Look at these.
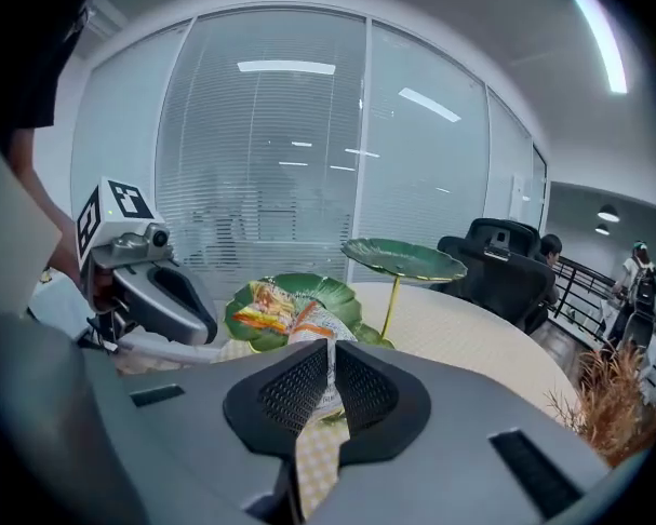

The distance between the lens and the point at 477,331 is 41.5 cm.
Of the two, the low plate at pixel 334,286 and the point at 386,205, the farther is the point at 386,205.
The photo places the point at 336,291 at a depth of 29.2 cm.
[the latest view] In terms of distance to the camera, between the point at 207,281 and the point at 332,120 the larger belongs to the point at 207,281.
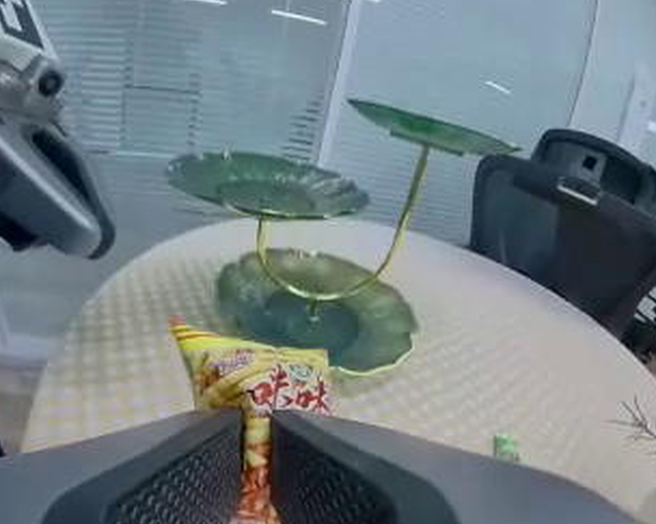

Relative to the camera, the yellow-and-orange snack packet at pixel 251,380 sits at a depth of 11.7 cm.
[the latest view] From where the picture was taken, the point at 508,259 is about 88.5 cm away.
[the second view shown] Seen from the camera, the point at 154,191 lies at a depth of 84.0 cm.
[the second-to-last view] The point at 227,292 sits 86.9 cm from the camera.
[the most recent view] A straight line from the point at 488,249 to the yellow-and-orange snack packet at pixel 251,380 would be 94.8 cm long.
